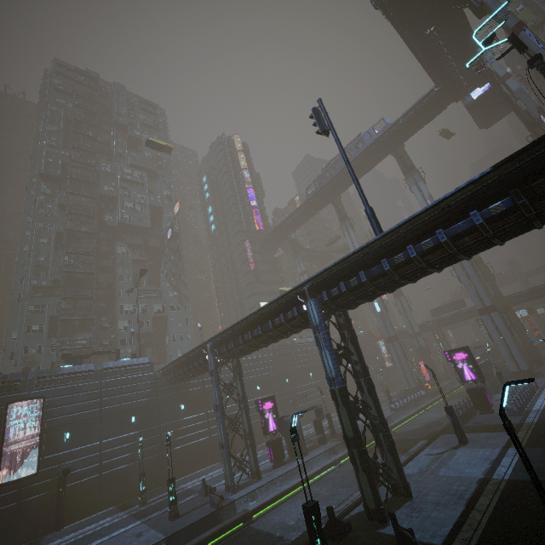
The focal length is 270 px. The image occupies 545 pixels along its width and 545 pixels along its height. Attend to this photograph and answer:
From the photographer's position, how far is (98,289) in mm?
48094

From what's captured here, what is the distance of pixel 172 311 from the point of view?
54.2m

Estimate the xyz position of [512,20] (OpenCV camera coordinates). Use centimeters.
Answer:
(2190, -2298, 2489)

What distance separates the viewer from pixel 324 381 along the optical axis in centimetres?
5112

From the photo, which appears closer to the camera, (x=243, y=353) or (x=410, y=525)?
(x=410, y=525)

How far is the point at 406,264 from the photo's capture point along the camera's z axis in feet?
42.1

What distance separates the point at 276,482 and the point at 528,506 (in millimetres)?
17129

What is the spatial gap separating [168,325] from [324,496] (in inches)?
1620

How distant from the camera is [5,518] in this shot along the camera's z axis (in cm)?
2252

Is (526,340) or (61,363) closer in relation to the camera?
(61,363)

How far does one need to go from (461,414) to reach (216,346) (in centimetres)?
2295

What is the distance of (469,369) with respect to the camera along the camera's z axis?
87.6 ft

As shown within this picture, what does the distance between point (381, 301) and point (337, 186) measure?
25064 millimetres

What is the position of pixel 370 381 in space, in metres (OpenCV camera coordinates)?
(5.80, 6.51, 16.20)

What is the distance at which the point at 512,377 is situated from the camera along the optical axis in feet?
126

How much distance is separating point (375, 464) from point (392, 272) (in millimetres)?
9764

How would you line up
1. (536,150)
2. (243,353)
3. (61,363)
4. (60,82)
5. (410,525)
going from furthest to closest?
(60,82) > (61,363) > (243,353) > (410,525) > (536,150)

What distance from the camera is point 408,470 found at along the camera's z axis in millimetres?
17594

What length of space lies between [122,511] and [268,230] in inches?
2521

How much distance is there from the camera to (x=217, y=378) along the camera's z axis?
24.7m

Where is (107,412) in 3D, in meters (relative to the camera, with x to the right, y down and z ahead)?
(-17.88, 15.20, 29.56)

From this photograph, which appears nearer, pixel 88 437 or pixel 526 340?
pixel 88 437

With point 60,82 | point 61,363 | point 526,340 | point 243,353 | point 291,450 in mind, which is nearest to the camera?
point 243,353
